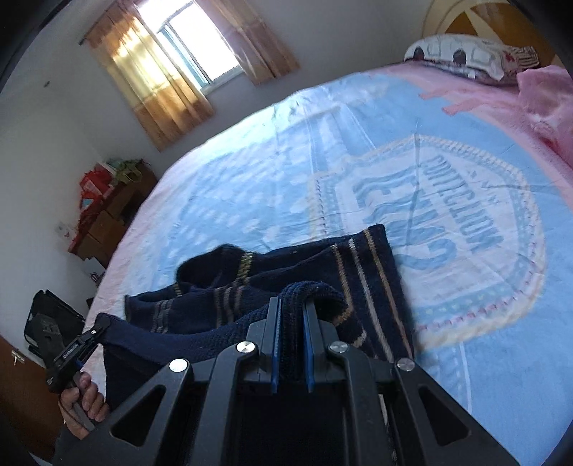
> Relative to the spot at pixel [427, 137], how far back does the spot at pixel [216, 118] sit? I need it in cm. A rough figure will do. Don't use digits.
One hundred forty-one centimetres.
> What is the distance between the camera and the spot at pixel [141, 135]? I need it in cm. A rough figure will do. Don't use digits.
One hundred seventy-three centimetres.
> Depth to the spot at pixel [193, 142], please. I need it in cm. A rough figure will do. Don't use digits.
One hundred eighty-six centimetres.
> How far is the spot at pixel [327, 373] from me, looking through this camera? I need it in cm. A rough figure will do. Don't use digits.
Six centimetres.
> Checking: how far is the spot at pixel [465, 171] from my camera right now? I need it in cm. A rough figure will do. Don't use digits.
Twenty-two centimetres.
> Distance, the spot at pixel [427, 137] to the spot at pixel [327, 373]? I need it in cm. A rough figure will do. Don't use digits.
Forty centimetres.
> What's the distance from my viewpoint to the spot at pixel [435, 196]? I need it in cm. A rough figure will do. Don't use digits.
Twenty-three centimetres.
